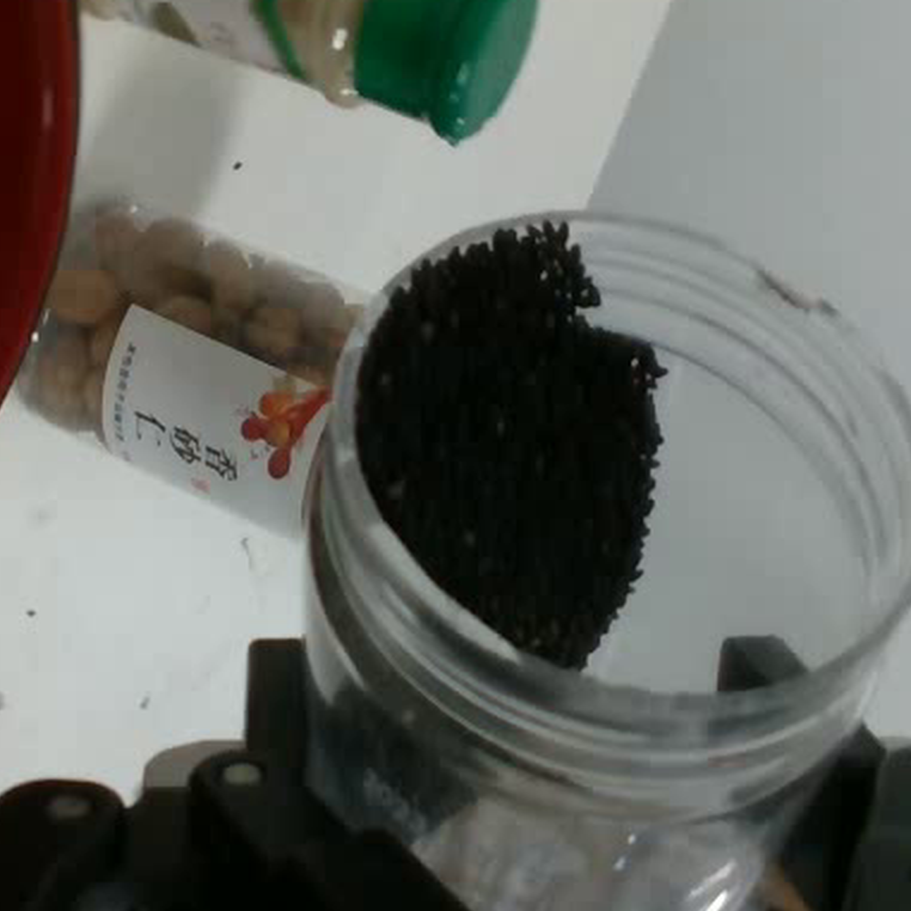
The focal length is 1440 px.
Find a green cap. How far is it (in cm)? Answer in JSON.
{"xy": [443, 37], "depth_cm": 27.7}
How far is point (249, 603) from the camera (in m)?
0.568
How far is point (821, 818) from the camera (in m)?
0.158
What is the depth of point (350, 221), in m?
0.504
